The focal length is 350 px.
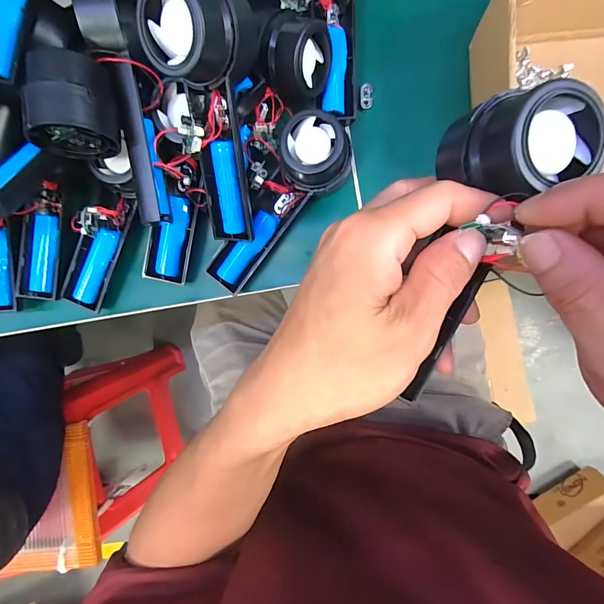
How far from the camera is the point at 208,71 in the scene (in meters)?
0.224

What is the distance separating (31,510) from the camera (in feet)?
1.634

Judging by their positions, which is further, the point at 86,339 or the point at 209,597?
the point at 86,339

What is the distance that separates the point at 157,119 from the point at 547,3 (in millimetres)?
317

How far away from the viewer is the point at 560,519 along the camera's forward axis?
2.776 feet

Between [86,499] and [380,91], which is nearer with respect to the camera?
[380,91]

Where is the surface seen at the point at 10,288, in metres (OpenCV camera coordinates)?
(-0.256, -0.012, 0.311)

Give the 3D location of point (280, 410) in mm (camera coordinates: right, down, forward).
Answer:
(-10, 48, 155)

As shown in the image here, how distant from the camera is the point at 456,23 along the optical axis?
0.299 meters

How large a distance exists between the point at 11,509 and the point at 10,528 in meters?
0.026

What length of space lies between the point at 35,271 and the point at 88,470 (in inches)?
16.93

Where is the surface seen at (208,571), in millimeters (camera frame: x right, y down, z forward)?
(-62, 177, 233)

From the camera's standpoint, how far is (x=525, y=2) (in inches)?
10.90

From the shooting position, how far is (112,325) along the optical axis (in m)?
1.020

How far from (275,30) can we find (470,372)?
1.371ft

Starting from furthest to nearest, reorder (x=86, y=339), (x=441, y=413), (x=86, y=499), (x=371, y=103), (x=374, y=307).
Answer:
(x=86, y=339) → (x=86, y=499) → (x=441, y=413) → (x=371, y=103) → (x=374, y=307)

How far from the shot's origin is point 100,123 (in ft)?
0.741

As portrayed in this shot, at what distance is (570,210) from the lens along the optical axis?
0.131 metres

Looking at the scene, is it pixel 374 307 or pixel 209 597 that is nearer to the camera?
pixel 374 307

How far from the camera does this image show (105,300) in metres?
0.323

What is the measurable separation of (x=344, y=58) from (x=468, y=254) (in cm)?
23.2

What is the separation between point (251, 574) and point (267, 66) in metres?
0.352

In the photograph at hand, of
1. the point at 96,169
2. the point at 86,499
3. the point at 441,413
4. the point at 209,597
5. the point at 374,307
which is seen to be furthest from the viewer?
the point at 86,499
